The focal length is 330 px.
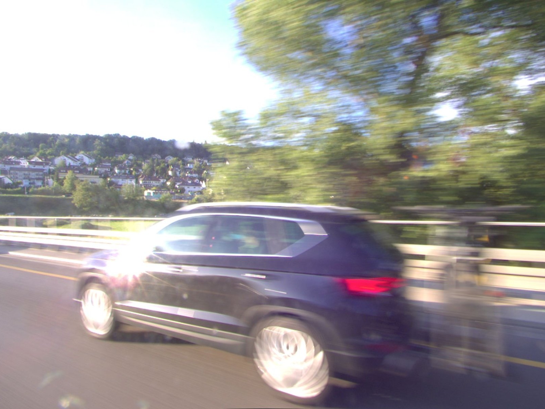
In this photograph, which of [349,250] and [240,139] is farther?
[240,139]

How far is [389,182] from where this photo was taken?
68.8 feet

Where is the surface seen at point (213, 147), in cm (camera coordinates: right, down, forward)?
(-324, -304, 1839)

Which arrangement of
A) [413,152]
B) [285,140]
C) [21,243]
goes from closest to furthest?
1. [21,243]
2. [413,152]
3. [285,140]

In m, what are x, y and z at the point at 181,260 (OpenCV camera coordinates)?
(-0.92, 0.55, 3.34)

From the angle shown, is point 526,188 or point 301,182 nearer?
point 301,182

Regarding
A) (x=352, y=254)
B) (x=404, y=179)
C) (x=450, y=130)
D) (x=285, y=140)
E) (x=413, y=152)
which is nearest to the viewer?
(x=352, y=254)

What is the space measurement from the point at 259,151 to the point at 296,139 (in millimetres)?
4273

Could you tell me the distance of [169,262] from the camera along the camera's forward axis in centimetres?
333

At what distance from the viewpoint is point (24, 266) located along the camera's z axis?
364 inches

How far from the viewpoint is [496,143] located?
15125 millimetres

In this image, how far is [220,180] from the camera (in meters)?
19.7

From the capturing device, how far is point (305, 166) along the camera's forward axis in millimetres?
16067

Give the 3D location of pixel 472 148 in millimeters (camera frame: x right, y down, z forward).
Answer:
(9048, -2441, 15423)

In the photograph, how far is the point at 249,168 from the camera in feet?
62.8

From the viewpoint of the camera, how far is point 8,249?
1277 centimetres

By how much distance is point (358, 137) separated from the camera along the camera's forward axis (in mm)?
22001

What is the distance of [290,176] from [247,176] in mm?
2316

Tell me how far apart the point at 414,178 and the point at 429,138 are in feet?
16.5

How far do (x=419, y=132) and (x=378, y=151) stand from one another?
8.42ft

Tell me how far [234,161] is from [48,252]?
10940 mm

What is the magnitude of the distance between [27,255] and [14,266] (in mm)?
2663

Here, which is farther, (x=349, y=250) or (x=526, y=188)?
(x=526, y=188)
